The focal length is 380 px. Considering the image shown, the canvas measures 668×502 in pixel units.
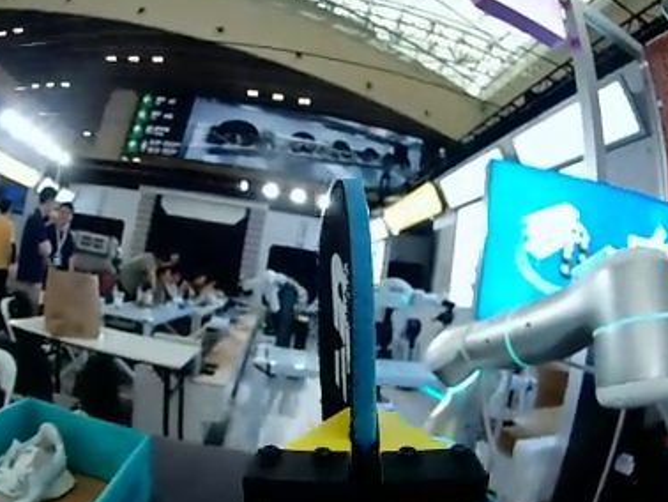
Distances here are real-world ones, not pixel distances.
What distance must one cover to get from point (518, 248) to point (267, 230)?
5.350 meters

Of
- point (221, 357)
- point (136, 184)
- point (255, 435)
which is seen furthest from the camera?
point (136, 184)

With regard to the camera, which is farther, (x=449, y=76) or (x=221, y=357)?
(x=449, y=76)

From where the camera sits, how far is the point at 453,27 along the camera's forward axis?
4901 millimetres

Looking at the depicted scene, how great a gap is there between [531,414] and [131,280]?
3.897 m

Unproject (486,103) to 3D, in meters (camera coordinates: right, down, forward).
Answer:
(2.661, -2.667, 5.901)

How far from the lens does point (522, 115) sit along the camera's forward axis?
447.1 centimetres

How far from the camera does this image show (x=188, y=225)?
6.115 meters

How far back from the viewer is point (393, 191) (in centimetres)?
668.7

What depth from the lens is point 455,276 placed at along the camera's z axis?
4.806 metres

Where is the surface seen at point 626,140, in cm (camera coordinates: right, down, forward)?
(217.6, -87.6, 209.9)

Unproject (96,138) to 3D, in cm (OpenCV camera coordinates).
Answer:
(-462.4, -218.5, 594.6)

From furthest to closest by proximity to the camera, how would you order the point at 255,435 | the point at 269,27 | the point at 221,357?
the point at 269,27 > the point at 221,357 > the point at 255,435

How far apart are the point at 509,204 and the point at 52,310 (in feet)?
7.591

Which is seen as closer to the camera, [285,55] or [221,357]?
[221,357]

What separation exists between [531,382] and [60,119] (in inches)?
323.75

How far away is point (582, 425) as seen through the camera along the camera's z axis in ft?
4.763

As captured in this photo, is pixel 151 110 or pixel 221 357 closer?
pixel 221 357

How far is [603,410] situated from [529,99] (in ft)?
14.514

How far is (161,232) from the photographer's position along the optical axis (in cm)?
600.4

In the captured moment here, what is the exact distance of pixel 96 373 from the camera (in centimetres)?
217.6

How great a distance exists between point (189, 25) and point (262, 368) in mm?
5852

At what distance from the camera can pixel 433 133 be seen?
6533 millimetres
